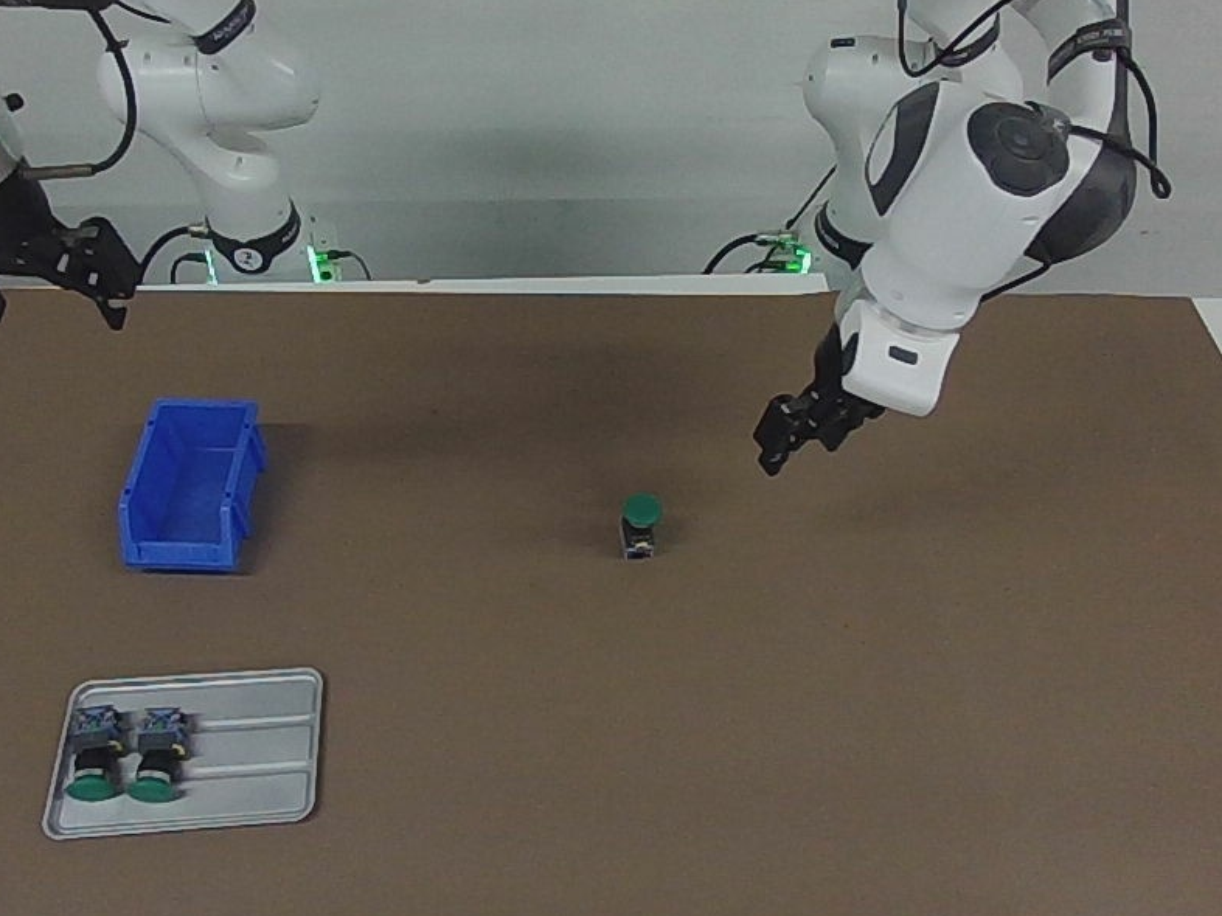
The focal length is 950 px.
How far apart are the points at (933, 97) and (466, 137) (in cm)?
123.4
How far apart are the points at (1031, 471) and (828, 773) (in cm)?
45.2
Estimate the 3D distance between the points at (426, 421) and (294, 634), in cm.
29.7
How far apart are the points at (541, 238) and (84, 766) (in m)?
1.397
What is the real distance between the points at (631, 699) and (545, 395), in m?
0.395
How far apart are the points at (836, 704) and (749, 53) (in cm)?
120.3
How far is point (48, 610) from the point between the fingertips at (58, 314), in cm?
37.5
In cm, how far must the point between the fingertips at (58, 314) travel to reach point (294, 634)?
37.9
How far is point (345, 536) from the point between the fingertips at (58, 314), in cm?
38.0
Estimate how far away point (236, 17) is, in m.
1.036
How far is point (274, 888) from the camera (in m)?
0.817
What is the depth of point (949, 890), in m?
0.825
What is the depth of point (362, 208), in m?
1.882
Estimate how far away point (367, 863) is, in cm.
83.0
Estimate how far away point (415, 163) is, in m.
1.805
